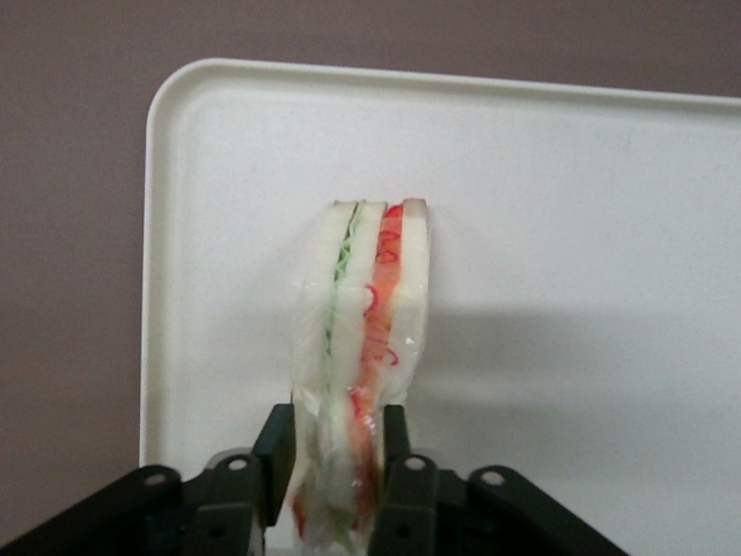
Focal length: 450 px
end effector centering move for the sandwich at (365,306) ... right by 9 millimetres and up by 45 millimetres
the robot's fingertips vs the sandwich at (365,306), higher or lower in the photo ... lower
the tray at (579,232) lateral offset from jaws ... right by 115 millimetres
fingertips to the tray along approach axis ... 70 millimetres
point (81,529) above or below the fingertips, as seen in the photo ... below
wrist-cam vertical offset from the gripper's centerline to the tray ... up by 67 millimetres
